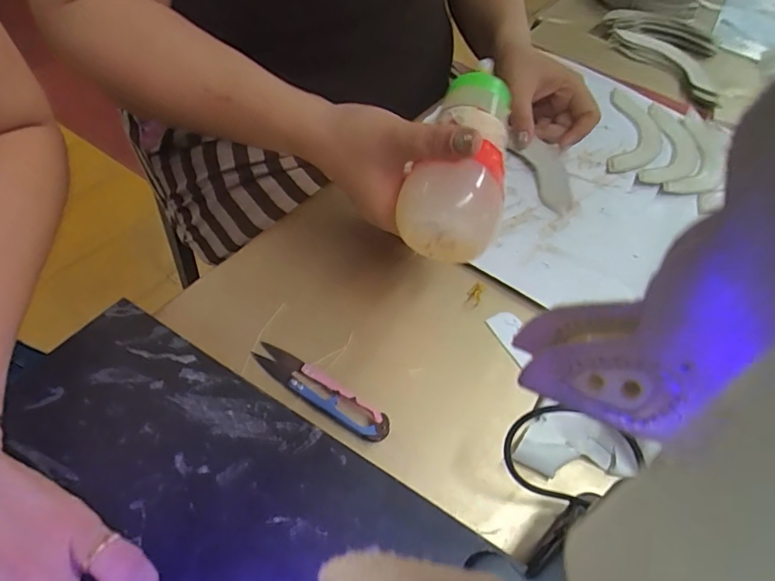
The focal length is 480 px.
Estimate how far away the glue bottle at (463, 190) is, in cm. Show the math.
Opposite edges: (492, 74), (431, 259)
Physical size ≈ 12.7 cm
Apparent size = √((492 - 431)² + (259 - 74)²) = 195 px
Distance = focal length · physical size / apparent size = 480 · 12.7 / 195 = 31.3 cm
